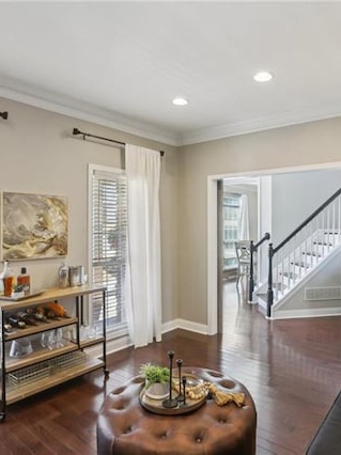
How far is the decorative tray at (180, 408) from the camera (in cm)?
180.6
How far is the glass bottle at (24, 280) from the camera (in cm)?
283.2
